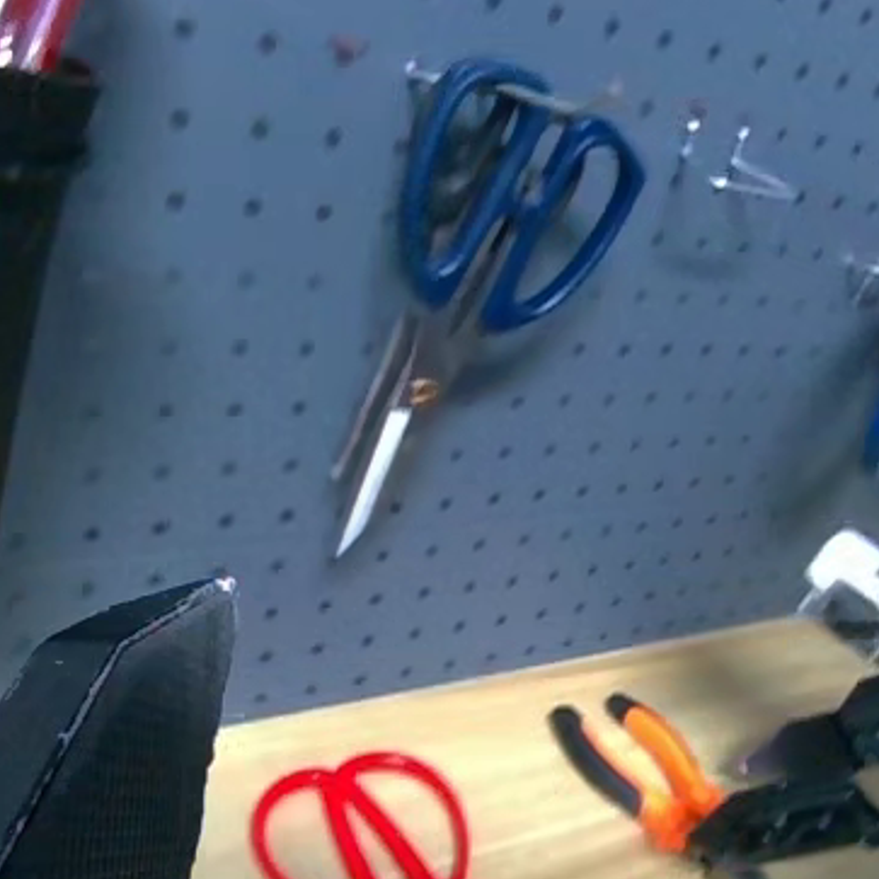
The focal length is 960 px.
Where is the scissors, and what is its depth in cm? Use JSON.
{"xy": [468, 233], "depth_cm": 30.4}
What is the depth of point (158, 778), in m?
0.081
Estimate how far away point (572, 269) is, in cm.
33.3
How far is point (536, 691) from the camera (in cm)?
50.2
